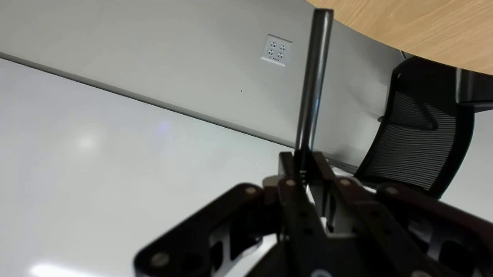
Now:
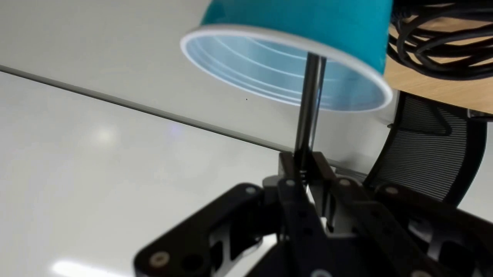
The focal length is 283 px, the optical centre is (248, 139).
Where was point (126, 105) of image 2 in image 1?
[120, 94]
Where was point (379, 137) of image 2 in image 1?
[370, 130]
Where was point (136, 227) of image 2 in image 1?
[126, 218]
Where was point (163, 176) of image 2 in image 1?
[155, 166]
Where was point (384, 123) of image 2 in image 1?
[375, 117]
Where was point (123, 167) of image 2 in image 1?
[114, 156]
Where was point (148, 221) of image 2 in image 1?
[138, 212]
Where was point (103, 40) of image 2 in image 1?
[98, 26]
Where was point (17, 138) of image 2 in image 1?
[3, 123]
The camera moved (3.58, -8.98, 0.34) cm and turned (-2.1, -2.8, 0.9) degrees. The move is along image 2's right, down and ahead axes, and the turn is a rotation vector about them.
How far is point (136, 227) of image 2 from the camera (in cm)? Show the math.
Match in image 1: (126, 218)
Lens distortion: small
Corrected for the turn = (126, 218) rotated by (2.1, 2.8, -0.9) degrees = (144, 207)
Shift in y = 207 - 227 = -20 px
Pixels from centre = 207 - 139 = 68 px
Depth = (focal length · move down - pixels from centre · move ahead) / shift = (283 · (-8.98) - 68 · 0.34) / (-20) = (-2541.34 - 23.12) / (-20) = -2564.46 / (-20) = 128.2 cm
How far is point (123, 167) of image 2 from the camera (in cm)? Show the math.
Match in image 1: (114, 156)
Lens distortion: small
Corrected for the turn = (114, 156) rotated by (2.1, 2.8, -0.9) degrees = (131, 147)
Shift in y = 147 - 167 = -20 px
Pixels from centre = 147 - 139 = 8 px
Depth = (focal length · move down - pixels from centre · move ahead) / shift = (283 · (-8.98) - 8 · 0.34) / (-20) = (-2541.34 - 2.72) / (-20) = -2544.06 / (-20) = 127.2 cm
